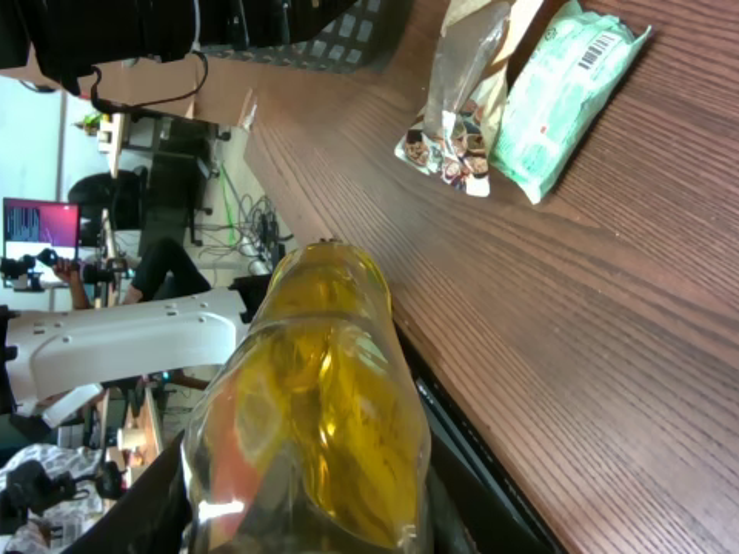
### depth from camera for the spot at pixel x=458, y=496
7.4 cm

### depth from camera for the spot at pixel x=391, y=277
56.0 cm

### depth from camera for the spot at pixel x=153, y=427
162.8 cm

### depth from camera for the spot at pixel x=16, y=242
252.8 cm

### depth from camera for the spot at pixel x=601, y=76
34.2 cm

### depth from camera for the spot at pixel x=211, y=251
324.5 cm

